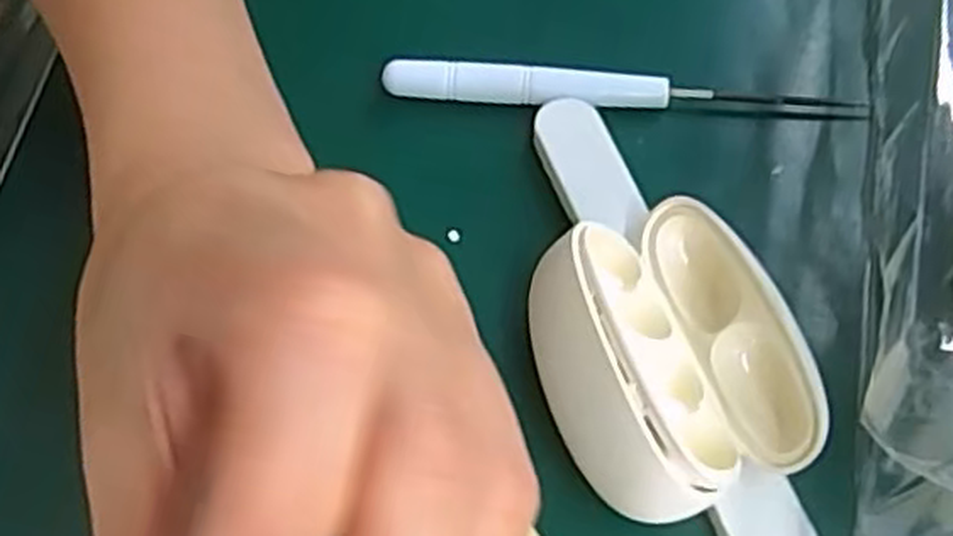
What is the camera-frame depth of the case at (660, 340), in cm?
22.0
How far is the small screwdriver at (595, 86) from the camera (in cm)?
27.5
